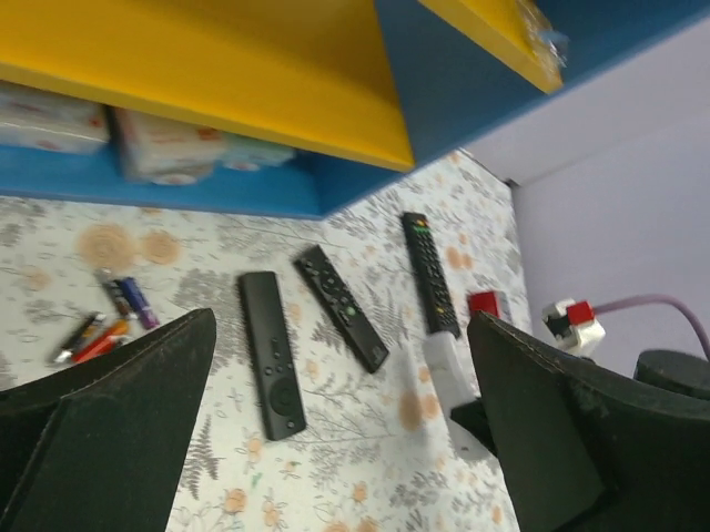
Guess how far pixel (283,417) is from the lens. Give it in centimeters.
I'd say 37.9 centimeters.

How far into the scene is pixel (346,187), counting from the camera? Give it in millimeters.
Its depth is about 454 millimeters.

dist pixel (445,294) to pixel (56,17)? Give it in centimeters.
Somewhere around 49.7 centimeters.

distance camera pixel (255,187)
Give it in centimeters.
42.8 centimeters from the camera.

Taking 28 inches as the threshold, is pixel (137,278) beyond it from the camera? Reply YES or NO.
NO

